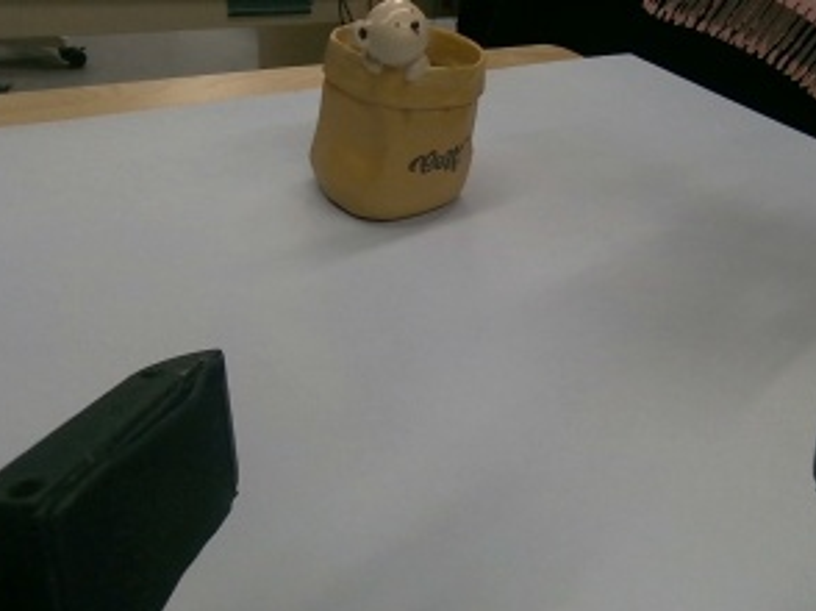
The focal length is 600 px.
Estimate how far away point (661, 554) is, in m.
0.191
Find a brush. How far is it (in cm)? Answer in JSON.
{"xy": [814, 37], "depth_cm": 24.9}
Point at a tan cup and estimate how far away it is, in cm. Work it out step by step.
Pixel: (392, 137)
Edges: (320, 111), (471, 134)
Apparent span = √((471 − 320)² + (134 − 111)²) = 153 px
True span ≈ 7.5 cm
Distance from the camera = focal length × true span / apparent span = 600 × 7.5 / 153 = 29.4 cm
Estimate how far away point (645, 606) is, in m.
0.177
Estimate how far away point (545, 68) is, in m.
0.562
